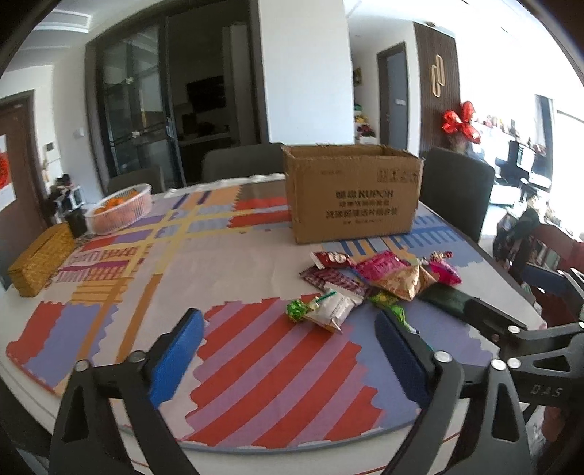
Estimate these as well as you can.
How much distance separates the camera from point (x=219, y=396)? 17.8 cm
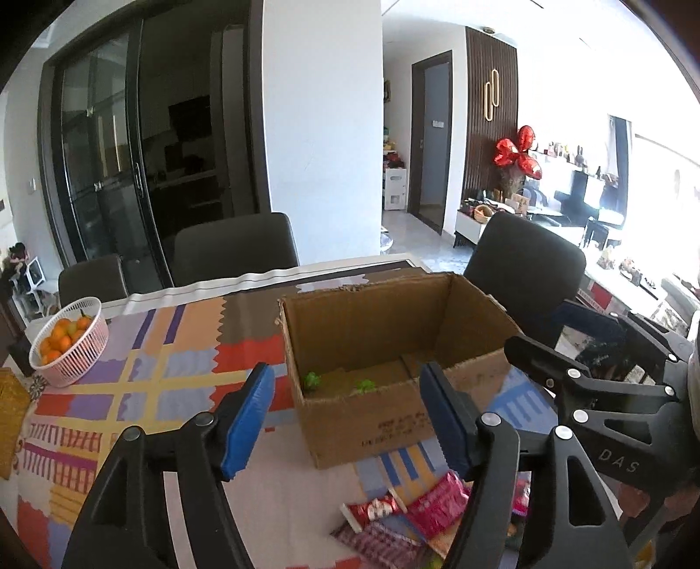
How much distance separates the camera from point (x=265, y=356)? 42.7 cm
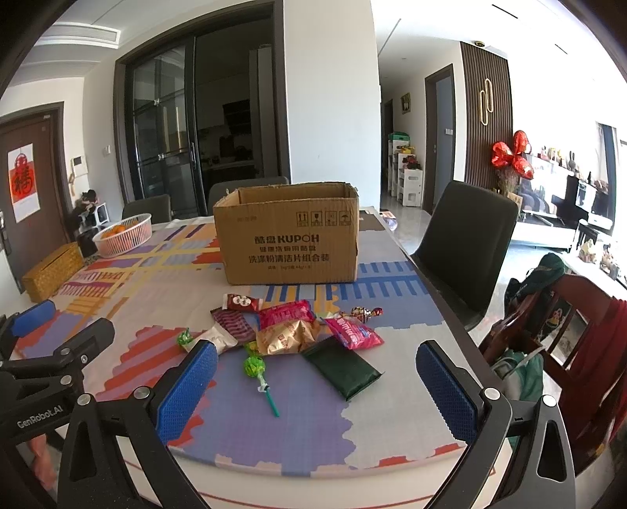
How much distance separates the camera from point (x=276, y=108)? 131.6 cm
